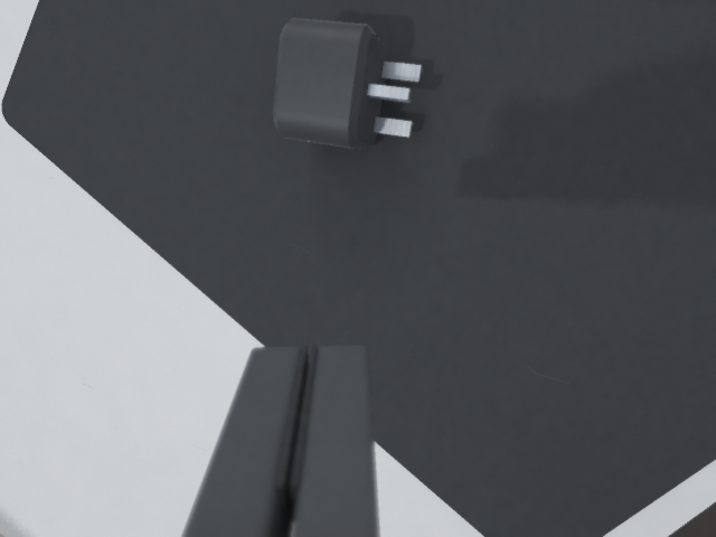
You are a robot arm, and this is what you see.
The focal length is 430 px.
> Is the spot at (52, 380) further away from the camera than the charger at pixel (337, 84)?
Yes.
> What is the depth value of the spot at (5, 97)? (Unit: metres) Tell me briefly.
The camera depth at the spot at (5, 97) is 0.247 m.
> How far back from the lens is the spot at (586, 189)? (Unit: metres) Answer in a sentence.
The z-distance from the camera to the spot at (586, 189) is 0.181 m.
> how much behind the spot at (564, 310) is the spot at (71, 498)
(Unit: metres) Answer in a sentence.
The front-to-back separation from the spot at (564, 310) back to the spot at (71, 498) is 0.117 m.
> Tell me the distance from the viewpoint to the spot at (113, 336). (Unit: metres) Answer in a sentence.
The spot at (113, 336) lies at roughly 0.267 m from the camera.
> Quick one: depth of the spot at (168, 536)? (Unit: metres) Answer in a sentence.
The photo places the spot at (168, 536) at a depth of 0.293 m.
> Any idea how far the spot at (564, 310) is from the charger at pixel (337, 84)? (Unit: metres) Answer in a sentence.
The vector from the spot at (564, 310) to the charger at pixel (337, 84) has a length of 0.138 m.
